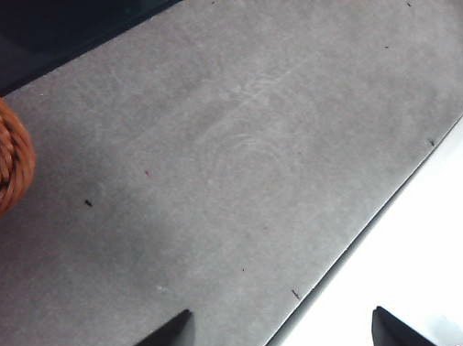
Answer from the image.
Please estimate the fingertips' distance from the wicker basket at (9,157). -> The straight-line distance between the gripper tips and the wicker basket at (9,157) is 17 cm.
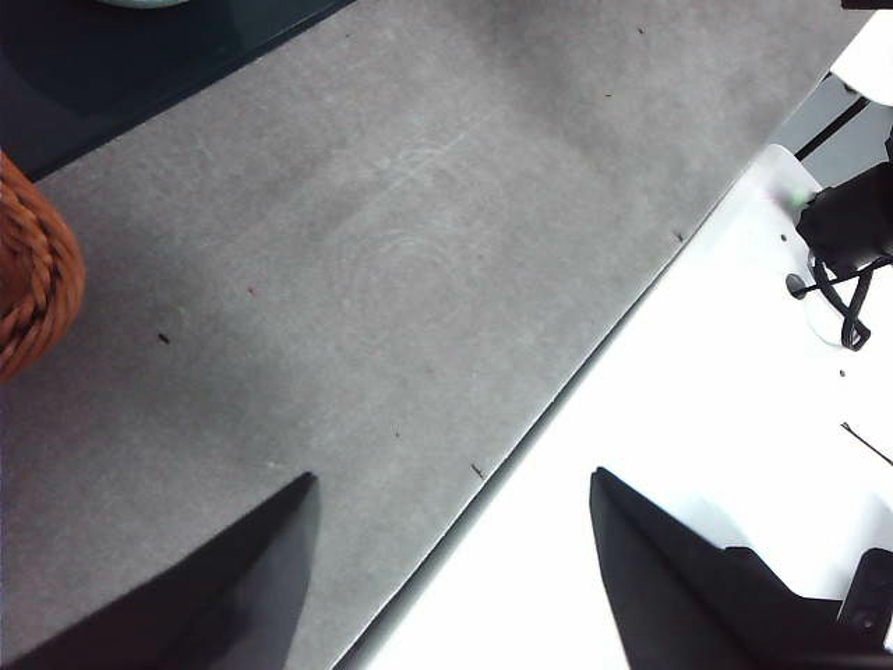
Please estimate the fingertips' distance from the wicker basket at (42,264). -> The straight-line distance between the gripper tips and the wicker basket at (42,264) is 17 cm.
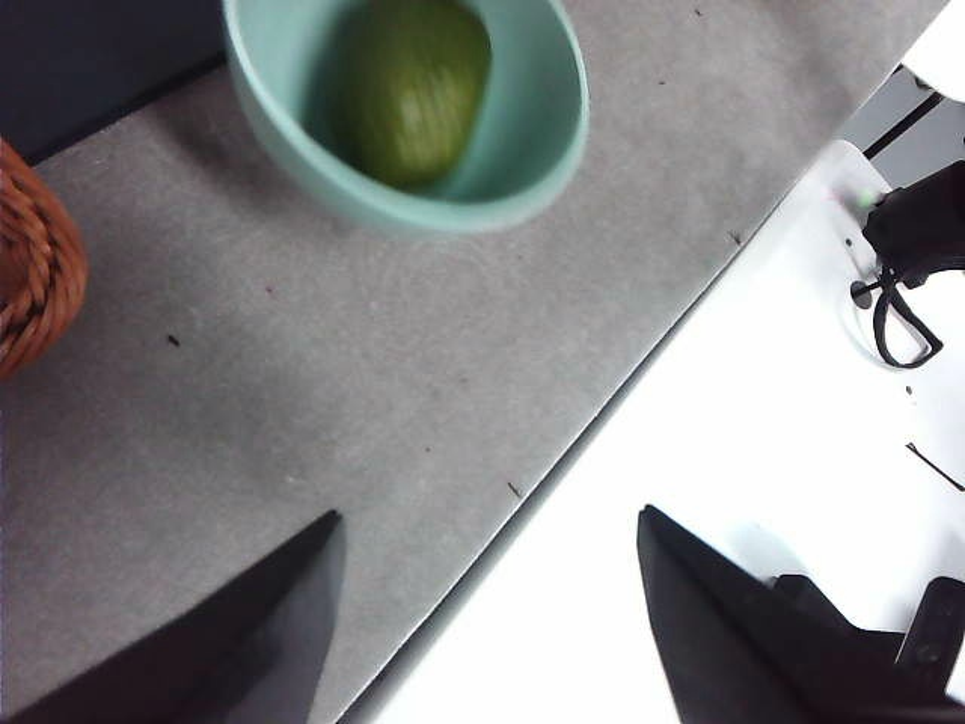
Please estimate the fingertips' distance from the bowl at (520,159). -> The straight-line distance between the gripper tips and the bowl at (520,159) is 19 cm.
